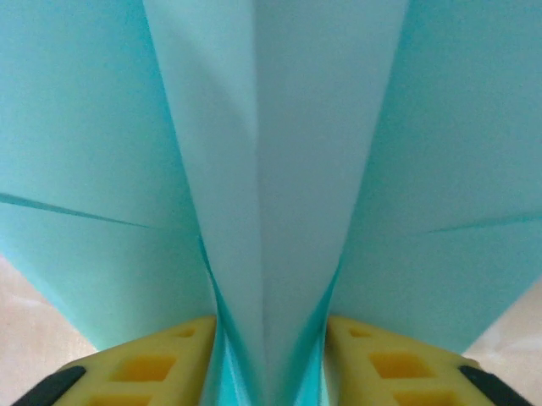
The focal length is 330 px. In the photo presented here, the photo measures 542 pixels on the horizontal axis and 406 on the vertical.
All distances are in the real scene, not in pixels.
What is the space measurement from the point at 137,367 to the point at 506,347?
3.81 inches

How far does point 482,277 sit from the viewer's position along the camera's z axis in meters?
0.09

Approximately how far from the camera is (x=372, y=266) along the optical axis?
0.290ft

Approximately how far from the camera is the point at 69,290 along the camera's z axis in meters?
0.09

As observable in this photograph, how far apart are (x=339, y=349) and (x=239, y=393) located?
3.8 centimetres

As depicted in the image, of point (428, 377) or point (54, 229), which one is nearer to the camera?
point (428, 377)

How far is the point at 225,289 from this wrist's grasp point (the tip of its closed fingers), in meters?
0.02

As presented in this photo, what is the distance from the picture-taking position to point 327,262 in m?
0.09

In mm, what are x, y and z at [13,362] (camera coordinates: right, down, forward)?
(-77, 47, 99)

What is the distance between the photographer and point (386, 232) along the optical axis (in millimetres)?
89

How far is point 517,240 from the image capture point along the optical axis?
8.8 centimetres

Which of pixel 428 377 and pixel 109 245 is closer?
pixel 428 377

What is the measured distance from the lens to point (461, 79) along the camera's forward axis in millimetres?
82

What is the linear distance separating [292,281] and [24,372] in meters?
0.09

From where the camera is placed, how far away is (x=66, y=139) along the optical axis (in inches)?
3.17

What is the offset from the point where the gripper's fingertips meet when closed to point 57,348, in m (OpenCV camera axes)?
(-0.064, 0.007, 0.004)

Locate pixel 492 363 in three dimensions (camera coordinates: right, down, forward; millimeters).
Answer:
(63, 45, 94)

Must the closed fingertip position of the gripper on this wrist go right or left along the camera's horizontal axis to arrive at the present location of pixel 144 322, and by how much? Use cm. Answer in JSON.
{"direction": "left", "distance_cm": 3.5}

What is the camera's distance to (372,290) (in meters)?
0.09

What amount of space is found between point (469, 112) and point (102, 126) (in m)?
0.09

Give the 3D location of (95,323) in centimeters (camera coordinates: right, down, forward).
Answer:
(-4.9, 3.3, 9.2)

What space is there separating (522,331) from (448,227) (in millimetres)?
36

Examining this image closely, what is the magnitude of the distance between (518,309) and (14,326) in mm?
142

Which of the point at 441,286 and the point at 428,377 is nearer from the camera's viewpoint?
the point at 428,377
